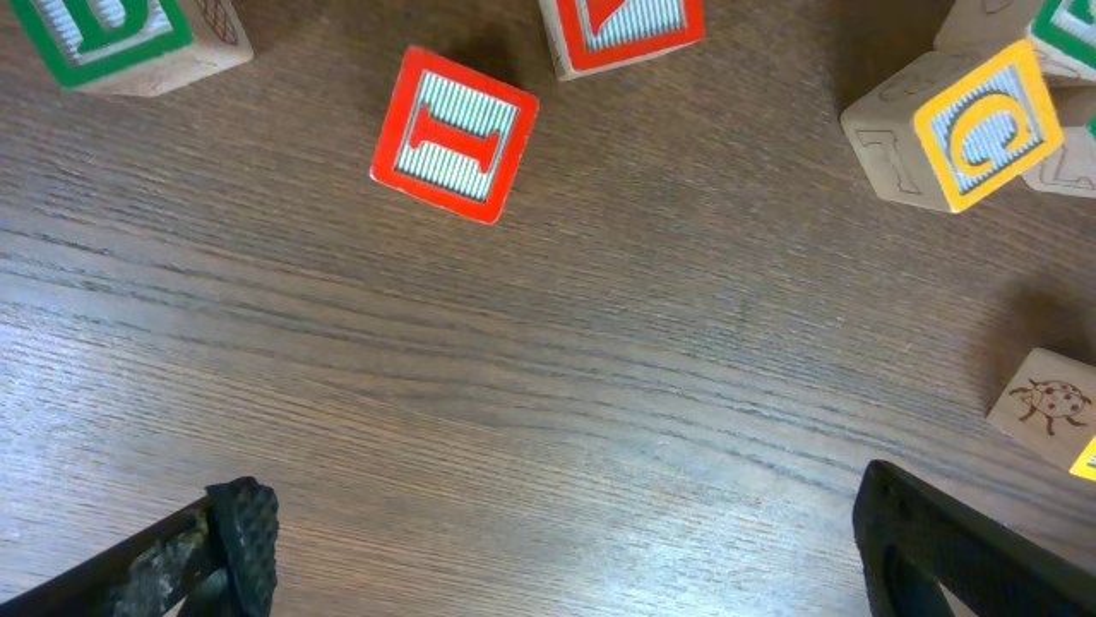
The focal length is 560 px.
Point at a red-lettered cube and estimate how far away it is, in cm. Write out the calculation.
Location: (458, 122)
Edges: (389, 112), (519, 161)
Apparent span = √((519 − 389)² + (161 − 112)²) = 139 px
Actual span ≈ 3.0 cm
Depth = focal length × actual span / apparent span = 560 × 3.0 / 139 = 12.1 cm
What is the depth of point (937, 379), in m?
0.189
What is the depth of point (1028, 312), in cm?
18.3
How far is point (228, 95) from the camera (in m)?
0.144
